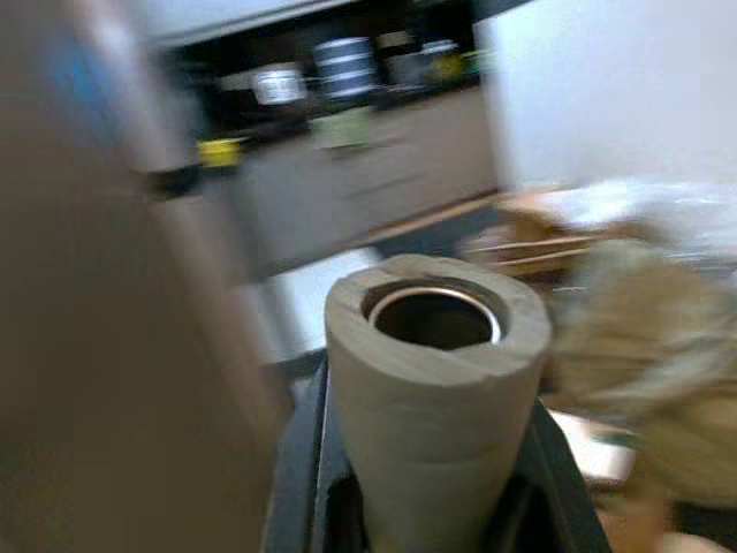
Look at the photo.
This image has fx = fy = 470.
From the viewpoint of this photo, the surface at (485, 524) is 6.9 centimeters away.
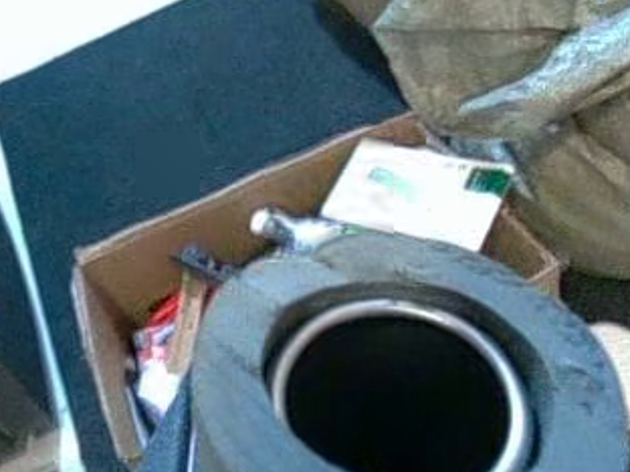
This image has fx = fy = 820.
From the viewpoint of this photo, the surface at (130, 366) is 95.7 centimeters away.
